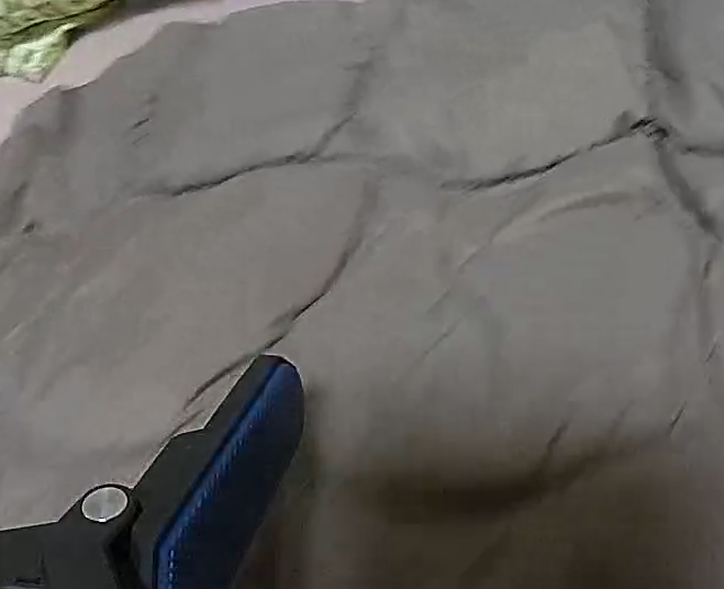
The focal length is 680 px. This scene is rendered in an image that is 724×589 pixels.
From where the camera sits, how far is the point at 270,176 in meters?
0.186

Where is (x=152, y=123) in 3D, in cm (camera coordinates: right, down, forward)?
(-7.9, -5.8, 23.5)

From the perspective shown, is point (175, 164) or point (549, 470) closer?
point (549, 470)

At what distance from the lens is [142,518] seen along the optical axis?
0.267ft

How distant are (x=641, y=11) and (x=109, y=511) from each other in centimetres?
18.3

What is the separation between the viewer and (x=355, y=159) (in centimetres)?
18.6

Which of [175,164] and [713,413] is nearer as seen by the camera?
[713,413]

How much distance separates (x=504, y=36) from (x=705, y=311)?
4.19 inches

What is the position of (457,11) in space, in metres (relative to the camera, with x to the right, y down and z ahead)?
(0.028, -0.088, 0.197)

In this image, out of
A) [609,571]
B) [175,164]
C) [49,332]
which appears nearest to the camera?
[609,571]

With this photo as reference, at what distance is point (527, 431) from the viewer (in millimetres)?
118

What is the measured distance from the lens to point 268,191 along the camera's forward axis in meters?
0.182

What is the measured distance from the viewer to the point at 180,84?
23.6 cm

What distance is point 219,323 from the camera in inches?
6.25

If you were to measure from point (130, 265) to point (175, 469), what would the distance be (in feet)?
0.344

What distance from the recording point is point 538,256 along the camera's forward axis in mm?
140

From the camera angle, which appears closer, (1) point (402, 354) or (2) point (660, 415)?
(2) point (660, 415)

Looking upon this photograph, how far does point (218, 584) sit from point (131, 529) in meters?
0.014

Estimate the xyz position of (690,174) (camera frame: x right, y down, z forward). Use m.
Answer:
(0.077, -0.027, 0.144)

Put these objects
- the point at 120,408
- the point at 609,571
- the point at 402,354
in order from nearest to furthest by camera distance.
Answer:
1. the point at 609,571
2. the point at 402,354
3. the point at 120,408

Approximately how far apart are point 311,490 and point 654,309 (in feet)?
0.249

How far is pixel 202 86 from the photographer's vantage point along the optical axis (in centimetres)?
22.9
